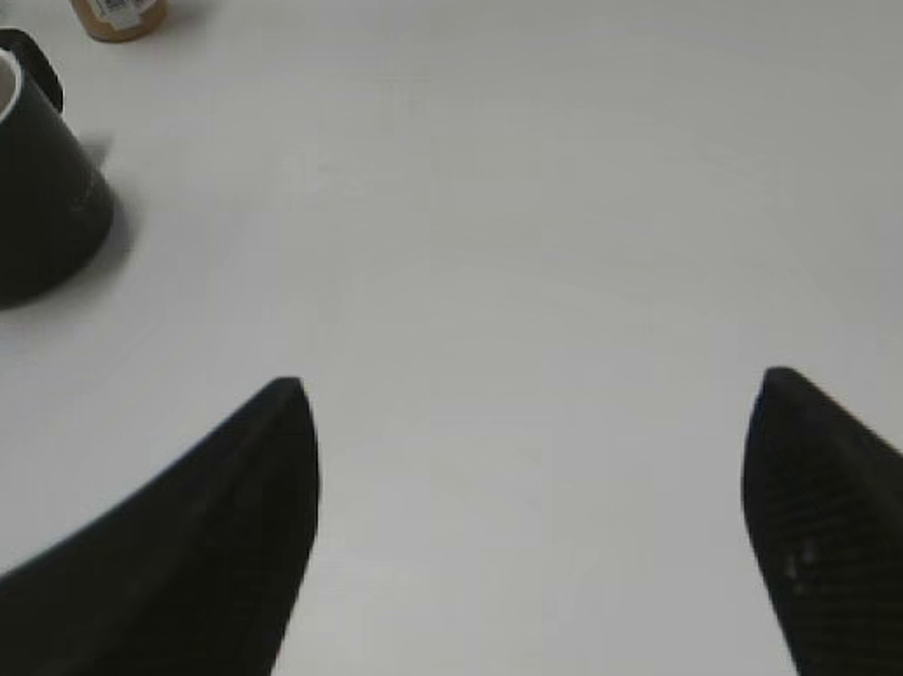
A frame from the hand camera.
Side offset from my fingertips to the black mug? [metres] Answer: left by 0.208 m
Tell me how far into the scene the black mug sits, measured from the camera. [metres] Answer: 0.374 m
